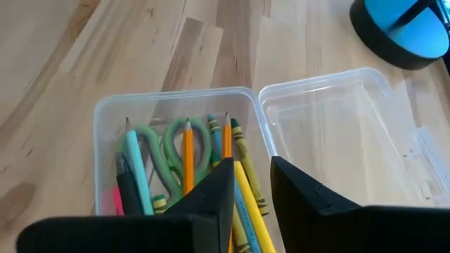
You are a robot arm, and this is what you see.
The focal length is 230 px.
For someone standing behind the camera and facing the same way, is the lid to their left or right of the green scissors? Right.
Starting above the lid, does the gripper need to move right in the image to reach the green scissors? No.
